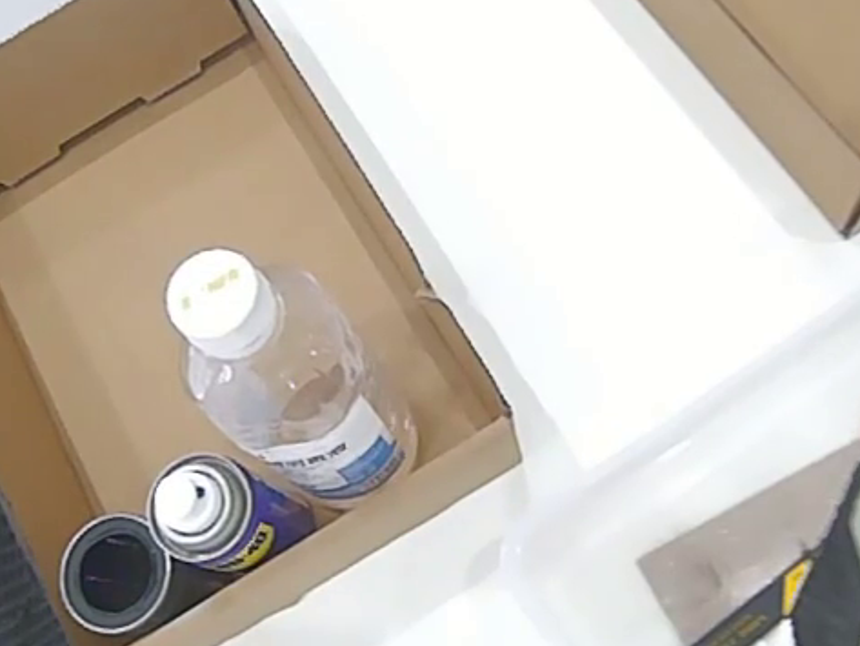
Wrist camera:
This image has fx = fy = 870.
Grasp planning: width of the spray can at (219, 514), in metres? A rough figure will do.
0.04 m
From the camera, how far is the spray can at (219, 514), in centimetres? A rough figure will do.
33 cm
